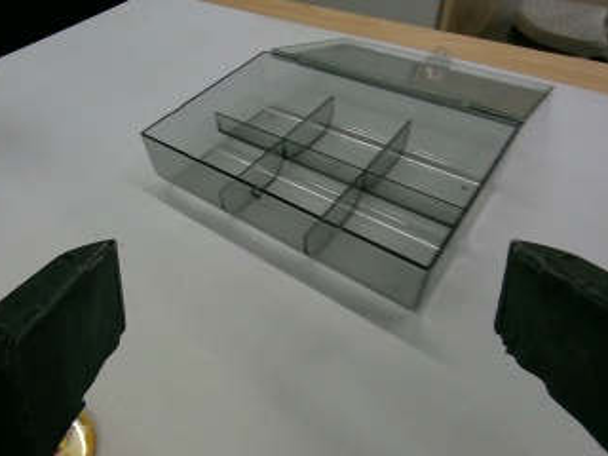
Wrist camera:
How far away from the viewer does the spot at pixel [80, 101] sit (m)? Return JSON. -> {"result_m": 0.357}
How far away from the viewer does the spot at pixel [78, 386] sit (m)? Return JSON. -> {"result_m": 0.070}
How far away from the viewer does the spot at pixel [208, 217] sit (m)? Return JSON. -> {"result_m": 0.255}
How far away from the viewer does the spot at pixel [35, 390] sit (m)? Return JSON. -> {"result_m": 0.058}
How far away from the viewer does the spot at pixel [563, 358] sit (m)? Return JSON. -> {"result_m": 0.078}
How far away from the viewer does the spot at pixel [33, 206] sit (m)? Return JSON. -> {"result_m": 0.266}
